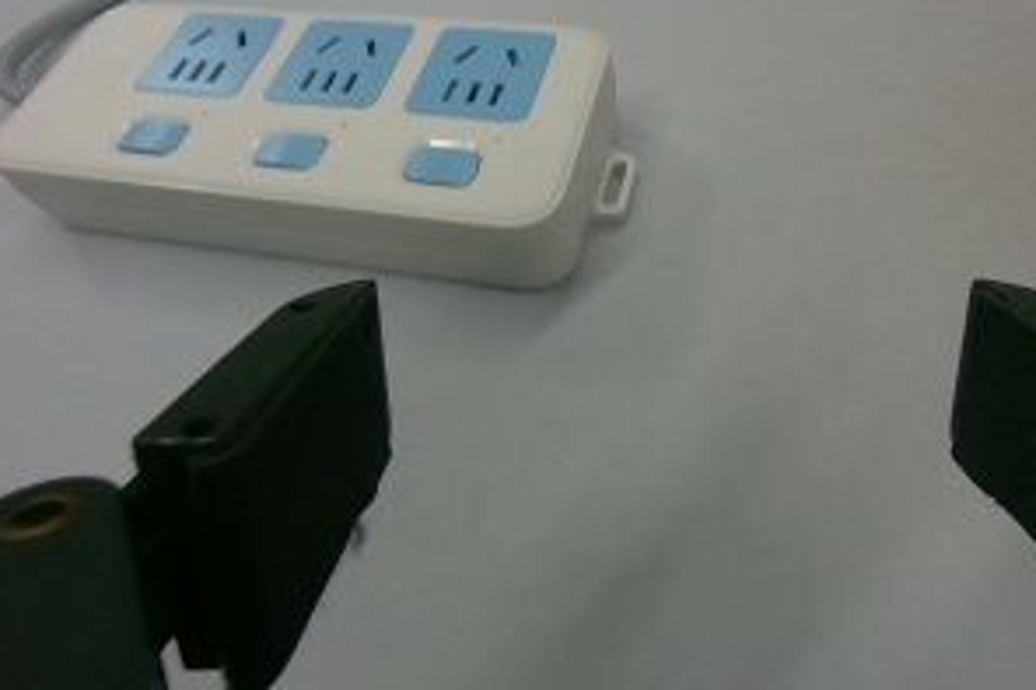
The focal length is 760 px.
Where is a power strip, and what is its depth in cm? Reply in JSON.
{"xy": [379, 141], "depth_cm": 19.3}
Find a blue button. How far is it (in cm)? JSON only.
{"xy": [439, 166], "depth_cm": 18.7}
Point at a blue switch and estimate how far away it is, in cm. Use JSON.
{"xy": [155, 134], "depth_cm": 20.2}
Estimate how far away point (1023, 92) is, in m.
0.228
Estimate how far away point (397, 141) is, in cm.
19.2
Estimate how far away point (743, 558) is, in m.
0.160
